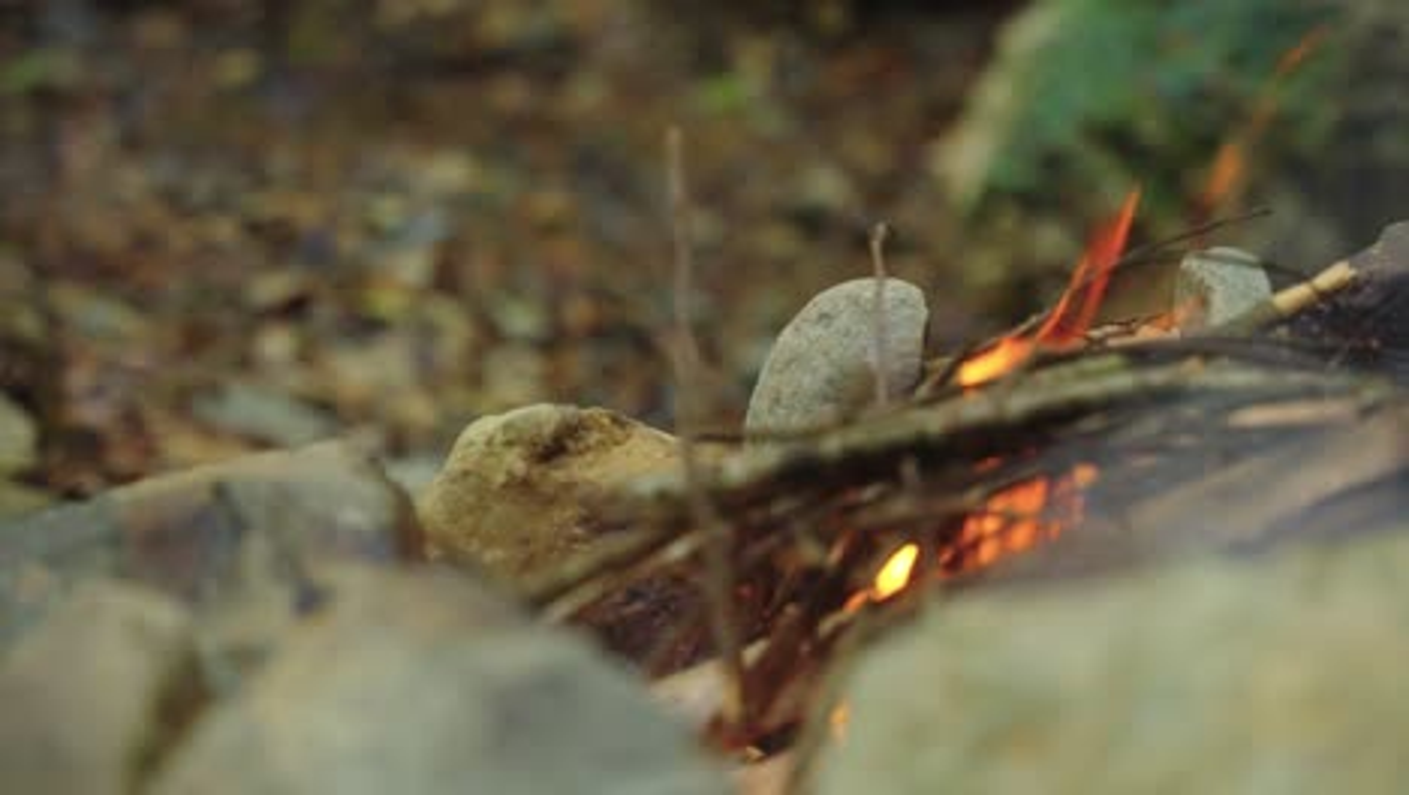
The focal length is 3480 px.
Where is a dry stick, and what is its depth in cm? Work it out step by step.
Location: (690, 459)
Opposite edges: (666, 134), (733, 724)
Apparent span = sqrt((733 - 666)^2 + (724 - 134)^2) = 594 px
Real span: about 25.9 cm
Distance = focal length * real span / apparent span = 3480 * 25.9 / 594 = 151.7 cm
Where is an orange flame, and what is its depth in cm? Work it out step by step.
Location: (1067, 305)
Opposite edges: (973, 386), (1139, 191)
Apparent span = sqrt((1139 - 973)^2 + (386 - 191)^2) = 256 px
Real span: about 14.0 cm
Distance = focal length * real span / apparent span = 3480 * 14.0 / 256 = 190.3 cm
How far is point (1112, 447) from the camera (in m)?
1.614
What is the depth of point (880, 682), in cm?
137.4
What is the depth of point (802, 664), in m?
1.680
